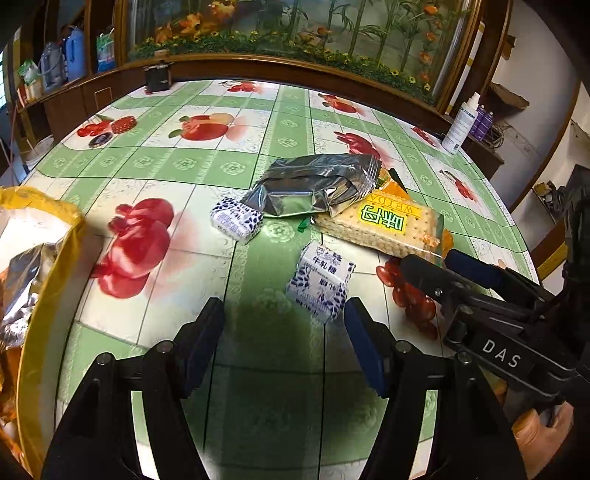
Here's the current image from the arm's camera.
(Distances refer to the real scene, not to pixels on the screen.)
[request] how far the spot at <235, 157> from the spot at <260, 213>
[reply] About 9.2 centimeters
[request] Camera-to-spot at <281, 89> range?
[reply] About 37.8 centimeters
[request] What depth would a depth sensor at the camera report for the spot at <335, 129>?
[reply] About 29.7 centimeters
